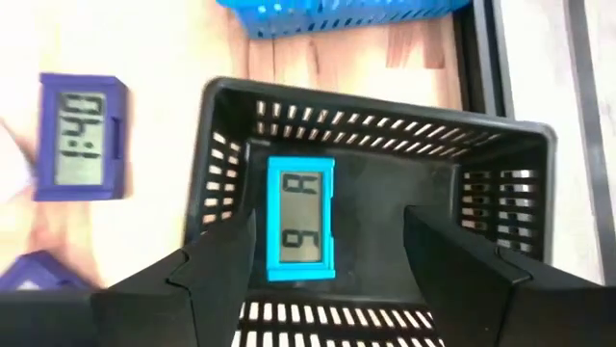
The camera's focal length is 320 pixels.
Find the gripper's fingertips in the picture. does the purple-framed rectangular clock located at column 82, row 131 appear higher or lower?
higher
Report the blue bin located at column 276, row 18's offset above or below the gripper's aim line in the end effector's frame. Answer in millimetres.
up by 72 millimetres
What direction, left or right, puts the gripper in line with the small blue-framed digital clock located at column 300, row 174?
left
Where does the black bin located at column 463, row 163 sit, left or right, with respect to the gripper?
right
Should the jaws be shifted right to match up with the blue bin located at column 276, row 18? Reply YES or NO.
NO
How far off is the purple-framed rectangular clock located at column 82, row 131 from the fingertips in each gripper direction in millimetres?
left by 121 millimetres; up by 21 millimetres; forward by 55 millimetres
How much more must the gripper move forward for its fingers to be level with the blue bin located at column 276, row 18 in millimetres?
70 millimetres
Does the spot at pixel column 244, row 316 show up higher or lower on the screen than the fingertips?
lower
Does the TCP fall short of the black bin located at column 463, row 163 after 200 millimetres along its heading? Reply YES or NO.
NO
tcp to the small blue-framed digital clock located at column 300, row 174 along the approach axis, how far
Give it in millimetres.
57 millimetres
